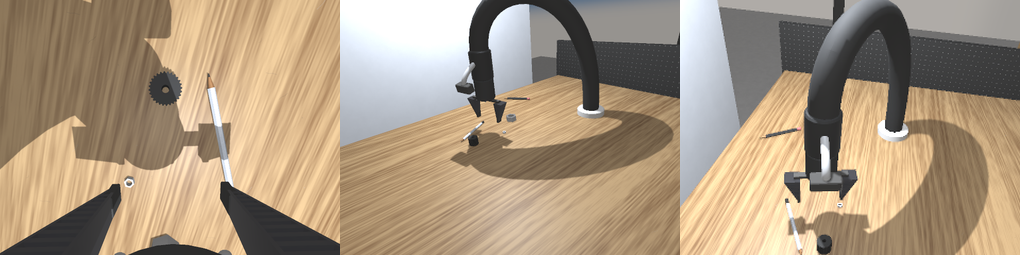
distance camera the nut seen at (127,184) 6.7 inches.
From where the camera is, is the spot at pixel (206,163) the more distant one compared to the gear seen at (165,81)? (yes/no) Yes.
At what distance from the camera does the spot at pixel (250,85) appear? 6.2 inches.
